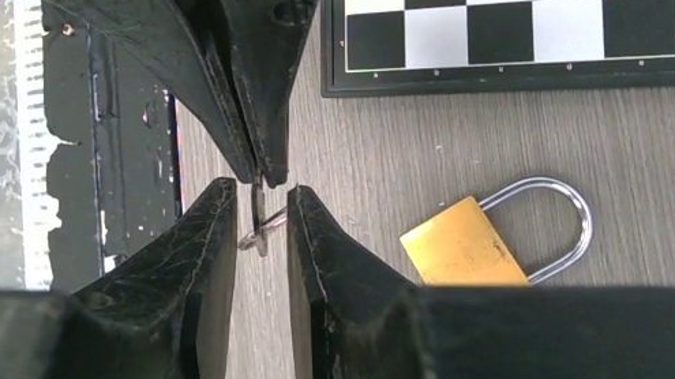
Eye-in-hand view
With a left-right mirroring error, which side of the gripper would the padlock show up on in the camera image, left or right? left
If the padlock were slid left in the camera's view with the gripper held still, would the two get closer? yes
